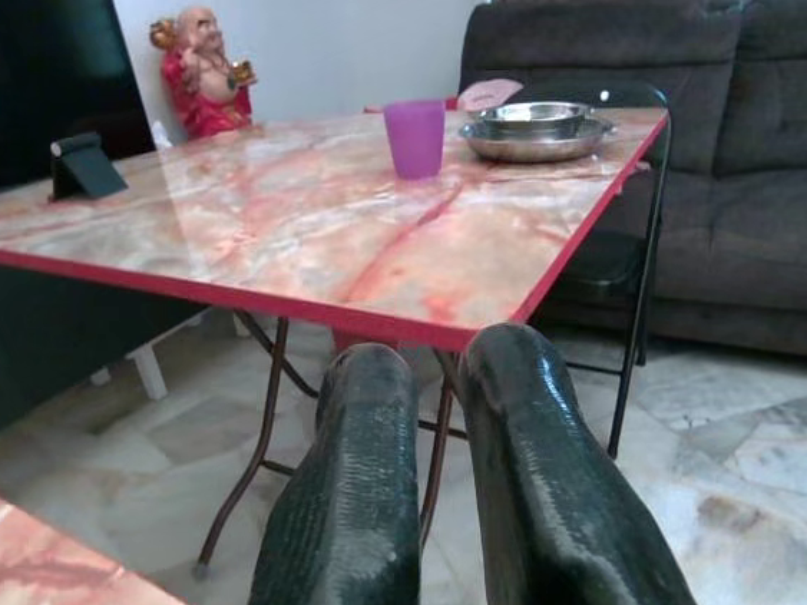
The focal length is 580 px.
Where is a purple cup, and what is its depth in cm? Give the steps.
Location: (414, 122)
Edges: (414, 101), (414, 178)
Apparent size = 178 - 101 = 77 px
Real size ≈ 8.9 cm
Distance = focal length · real size / apparent size = 580 · 8.9 / 77 = 67.0 cm
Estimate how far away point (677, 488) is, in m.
1.18
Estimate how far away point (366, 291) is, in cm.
43.7
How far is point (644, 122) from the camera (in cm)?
89.0
